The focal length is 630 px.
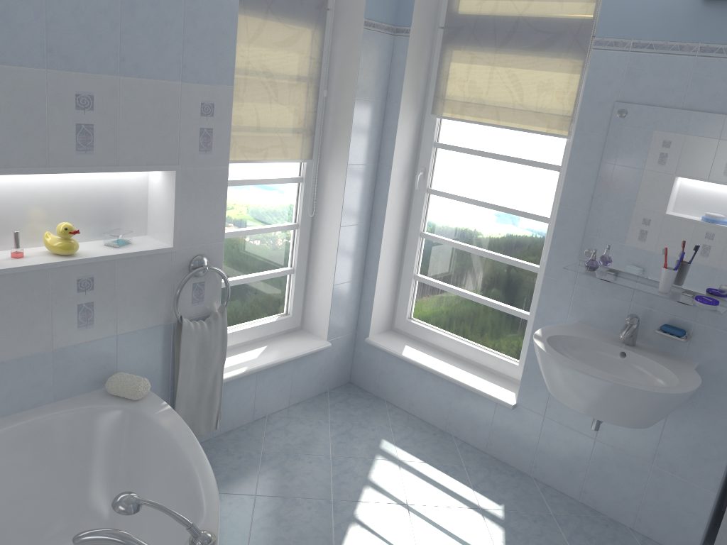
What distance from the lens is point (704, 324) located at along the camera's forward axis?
250 centimetres

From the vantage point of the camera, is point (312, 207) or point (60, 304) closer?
point (60, 304)

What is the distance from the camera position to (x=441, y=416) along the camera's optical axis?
135 inches

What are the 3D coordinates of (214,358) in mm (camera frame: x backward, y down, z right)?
(-2849, 390, -673)

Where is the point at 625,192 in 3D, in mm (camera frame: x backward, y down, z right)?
(-2624, -333, 1090)

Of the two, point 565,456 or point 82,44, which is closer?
point 82,44

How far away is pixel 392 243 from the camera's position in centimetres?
360

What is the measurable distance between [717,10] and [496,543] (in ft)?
7.35

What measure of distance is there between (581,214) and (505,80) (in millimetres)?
810

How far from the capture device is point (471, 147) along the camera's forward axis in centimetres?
331

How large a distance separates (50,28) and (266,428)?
6.75 feet

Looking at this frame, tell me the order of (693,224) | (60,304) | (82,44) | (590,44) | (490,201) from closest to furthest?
(82,44) < (60,304) < (693,224) < (590,44) < (490,201)

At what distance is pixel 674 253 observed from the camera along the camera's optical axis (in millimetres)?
2532

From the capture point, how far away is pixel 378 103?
332cm

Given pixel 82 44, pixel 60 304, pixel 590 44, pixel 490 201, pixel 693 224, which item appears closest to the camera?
pixel 82 44

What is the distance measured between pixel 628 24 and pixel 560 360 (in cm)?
137

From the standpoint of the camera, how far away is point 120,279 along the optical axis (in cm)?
247

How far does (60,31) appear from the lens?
2046mm

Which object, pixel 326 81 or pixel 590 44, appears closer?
pixel 590 44

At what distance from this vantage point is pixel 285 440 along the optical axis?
315 centimetres

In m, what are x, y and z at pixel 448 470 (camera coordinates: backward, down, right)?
(-3.07, 0.97, 0.41)

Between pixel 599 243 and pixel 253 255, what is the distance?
65.6 inches

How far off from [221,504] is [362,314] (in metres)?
1.41
